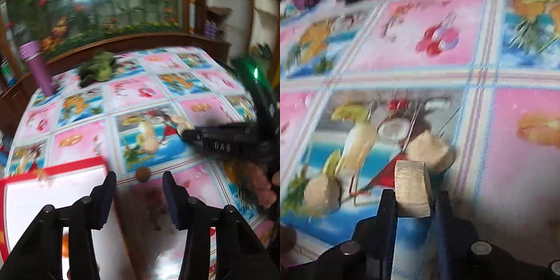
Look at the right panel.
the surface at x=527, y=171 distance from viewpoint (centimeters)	14
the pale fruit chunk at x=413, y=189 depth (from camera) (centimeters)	12
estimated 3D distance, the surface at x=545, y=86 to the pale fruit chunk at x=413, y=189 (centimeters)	11
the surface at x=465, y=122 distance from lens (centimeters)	17
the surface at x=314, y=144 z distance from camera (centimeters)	20
